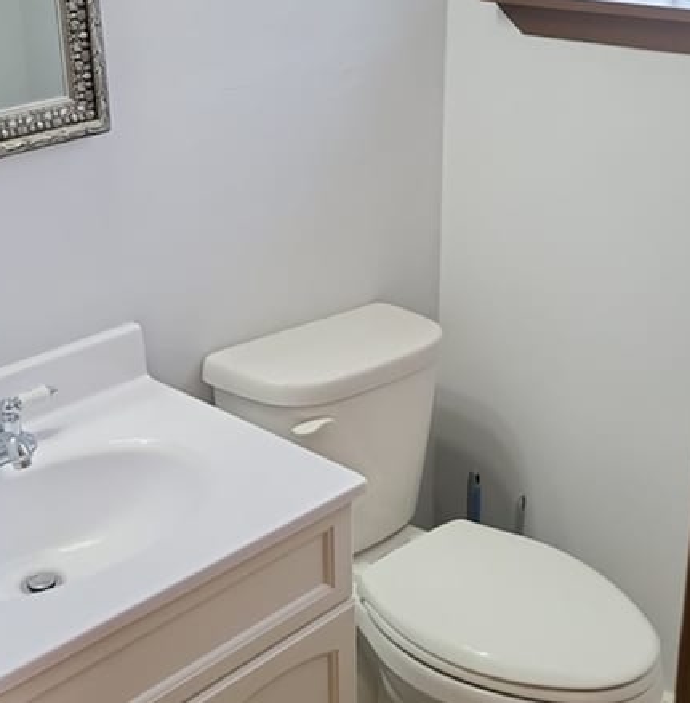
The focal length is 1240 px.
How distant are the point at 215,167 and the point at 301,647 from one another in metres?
0.73

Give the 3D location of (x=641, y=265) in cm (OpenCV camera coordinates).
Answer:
(49, -14, 203)

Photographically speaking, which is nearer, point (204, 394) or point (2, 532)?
point (2, 532)

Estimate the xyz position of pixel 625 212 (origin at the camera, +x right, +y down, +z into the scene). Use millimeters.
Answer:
(459, -228, 2022)

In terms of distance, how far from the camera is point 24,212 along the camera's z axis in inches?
64.7

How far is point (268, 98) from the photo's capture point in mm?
1904

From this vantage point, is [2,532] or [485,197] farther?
[485,197]

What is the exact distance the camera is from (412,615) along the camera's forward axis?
5.91 ft

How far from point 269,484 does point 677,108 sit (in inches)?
34.9

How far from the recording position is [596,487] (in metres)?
2.23

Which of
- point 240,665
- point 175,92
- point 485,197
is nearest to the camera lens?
point 240,665

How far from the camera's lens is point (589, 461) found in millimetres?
2220

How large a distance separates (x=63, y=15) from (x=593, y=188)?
3.01 ft

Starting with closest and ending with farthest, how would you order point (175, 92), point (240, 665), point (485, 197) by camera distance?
point (240, 665) → point (175, 92) → point (485, 197)

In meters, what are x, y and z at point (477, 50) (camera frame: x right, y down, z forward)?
(0.23, -0.52, 2.13)

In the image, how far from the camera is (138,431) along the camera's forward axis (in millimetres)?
1697

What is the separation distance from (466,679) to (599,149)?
0.87m

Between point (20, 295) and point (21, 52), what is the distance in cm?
32

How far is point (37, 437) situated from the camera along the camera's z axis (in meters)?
1.69

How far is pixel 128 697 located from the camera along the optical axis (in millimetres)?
1393

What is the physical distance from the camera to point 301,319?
6.85 feet

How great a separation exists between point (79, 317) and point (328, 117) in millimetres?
549

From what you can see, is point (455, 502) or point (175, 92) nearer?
point (175, 92)
